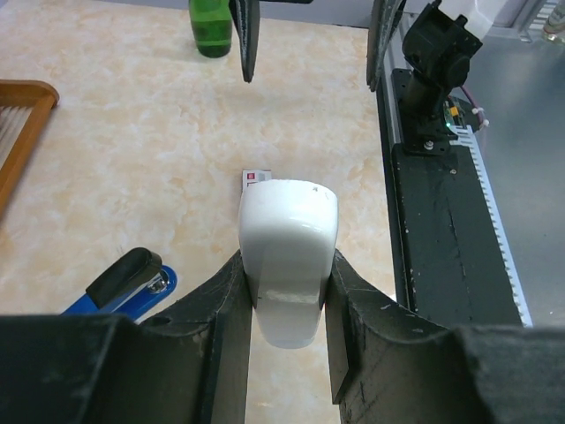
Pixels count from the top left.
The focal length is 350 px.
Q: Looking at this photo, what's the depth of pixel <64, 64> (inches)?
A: 22.3 in.
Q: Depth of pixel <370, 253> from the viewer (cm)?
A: 41.2 cm.
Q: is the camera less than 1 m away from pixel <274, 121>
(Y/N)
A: Y.
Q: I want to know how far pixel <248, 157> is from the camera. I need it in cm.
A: 48.1 cm.
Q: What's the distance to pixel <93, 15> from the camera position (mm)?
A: 653 mm.
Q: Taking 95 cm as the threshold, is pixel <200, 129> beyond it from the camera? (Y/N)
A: N.
